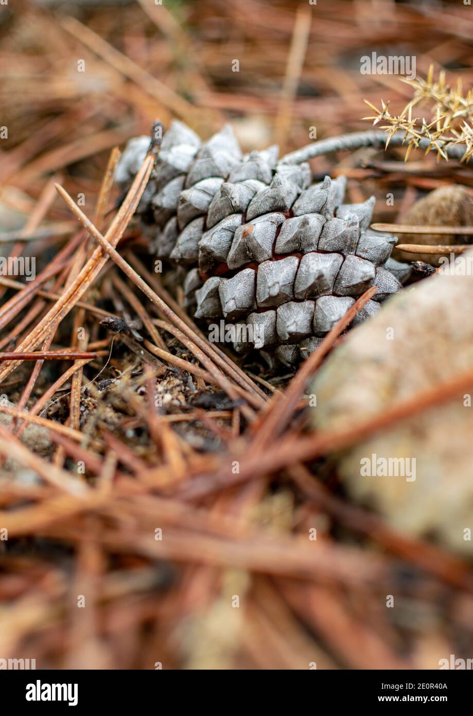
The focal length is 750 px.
Does pixel 374,356 or the spiny yellow plant sit farther from the camera? the spiny yellow plant
Taking 0.11 m as the threshold, is the pine cone at 261,241 beyond it from the camera? Return a boolean. true
From where this photo was taken, how far away is pixel 420,377? roughly 0.181 m
I need to know if pixel 437,592 is closer than 0.3 m to the camera. Return a boolean. true
